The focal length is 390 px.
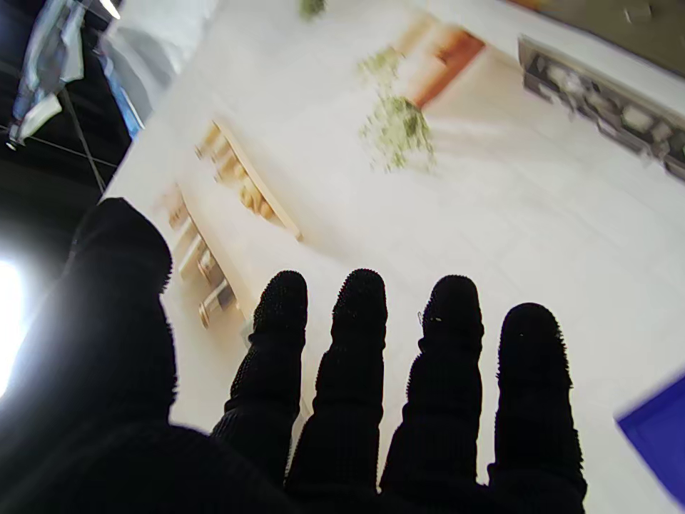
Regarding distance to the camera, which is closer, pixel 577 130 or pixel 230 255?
pixel 577 130

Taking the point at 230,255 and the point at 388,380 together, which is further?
the point at 230,255

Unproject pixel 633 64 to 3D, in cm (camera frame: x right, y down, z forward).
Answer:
(34.5, -22.7, 46.4)

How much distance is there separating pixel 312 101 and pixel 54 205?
142.76 inches

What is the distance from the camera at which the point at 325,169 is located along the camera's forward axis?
73.5 cm

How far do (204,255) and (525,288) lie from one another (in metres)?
0.696

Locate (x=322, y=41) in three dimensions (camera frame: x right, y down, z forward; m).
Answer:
(-0.040, -0.437, 0.806)

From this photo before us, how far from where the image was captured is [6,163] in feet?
10.945

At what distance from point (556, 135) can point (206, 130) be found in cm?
80.8

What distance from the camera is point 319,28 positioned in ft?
2.690

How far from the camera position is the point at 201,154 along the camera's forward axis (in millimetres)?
991

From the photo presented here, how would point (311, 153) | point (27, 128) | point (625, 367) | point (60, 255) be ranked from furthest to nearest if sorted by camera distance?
point (60, 255) > point (27, 128) > point (311, 153) > point (625, 367)

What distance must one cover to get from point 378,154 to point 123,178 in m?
0.917

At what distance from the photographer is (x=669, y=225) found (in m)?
0.416

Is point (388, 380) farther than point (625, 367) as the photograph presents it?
Yes

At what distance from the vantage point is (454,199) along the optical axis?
22.35 inches

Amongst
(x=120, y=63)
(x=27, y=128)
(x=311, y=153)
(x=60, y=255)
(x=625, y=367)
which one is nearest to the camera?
(x=625, y=367)

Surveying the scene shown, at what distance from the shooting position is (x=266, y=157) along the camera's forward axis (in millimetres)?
841

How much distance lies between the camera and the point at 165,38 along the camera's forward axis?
2.199 metres

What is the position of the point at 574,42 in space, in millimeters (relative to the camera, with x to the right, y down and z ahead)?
(300, -277, 510)

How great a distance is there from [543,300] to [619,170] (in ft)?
0.568

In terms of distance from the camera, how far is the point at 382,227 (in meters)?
0.633

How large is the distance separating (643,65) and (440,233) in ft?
0.997
